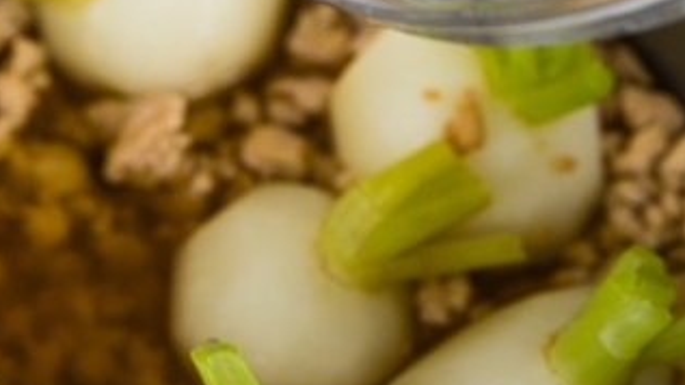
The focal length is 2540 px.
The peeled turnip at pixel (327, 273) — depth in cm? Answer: about 44.2 cm
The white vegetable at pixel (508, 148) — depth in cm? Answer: about 45.2 cm
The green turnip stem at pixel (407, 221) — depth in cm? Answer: about 43.6 cm
